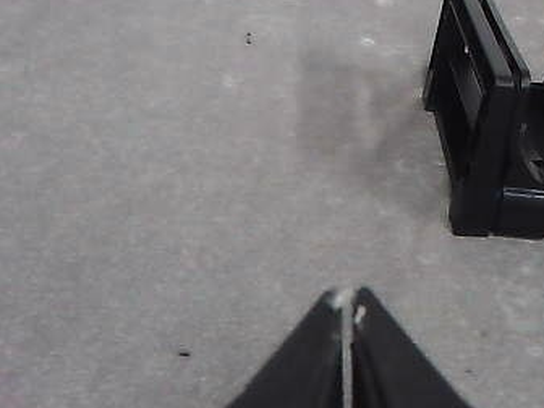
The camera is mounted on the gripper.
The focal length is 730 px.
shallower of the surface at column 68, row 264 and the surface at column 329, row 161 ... The surface at column 68, row 264
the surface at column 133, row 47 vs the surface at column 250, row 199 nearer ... The surface at column 250, row 199
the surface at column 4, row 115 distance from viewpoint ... 14.7 inches
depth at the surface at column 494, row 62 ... 11.3 inches
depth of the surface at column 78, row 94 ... 15.5 inches
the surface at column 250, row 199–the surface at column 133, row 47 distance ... 6.2 inches
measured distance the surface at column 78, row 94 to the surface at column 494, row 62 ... 8.6 inches
